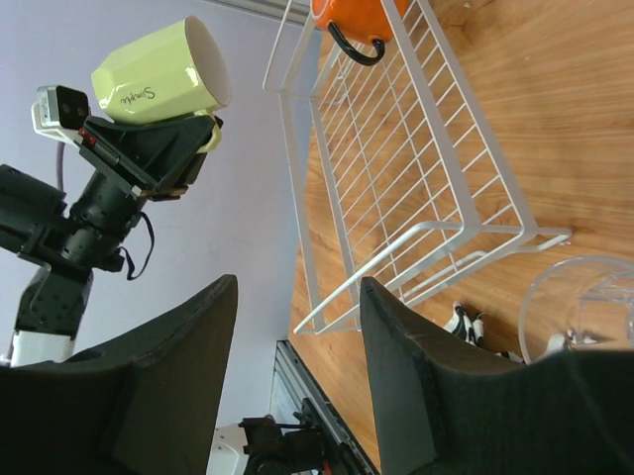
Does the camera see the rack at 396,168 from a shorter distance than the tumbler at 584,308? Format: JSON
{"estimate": false}
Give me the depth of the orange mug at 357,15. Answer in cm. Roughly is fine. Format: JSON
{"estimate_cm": 41}
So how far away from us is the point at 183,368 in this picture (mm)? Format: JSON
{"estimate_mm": 89}
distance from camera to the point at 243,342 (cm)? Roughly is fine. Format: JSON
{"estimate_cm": 91}
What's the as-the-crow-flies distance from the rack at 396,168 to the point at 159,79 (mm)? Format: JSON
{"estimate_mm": 303}
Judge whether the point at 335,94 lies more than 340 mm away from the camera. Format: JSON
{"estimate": true}
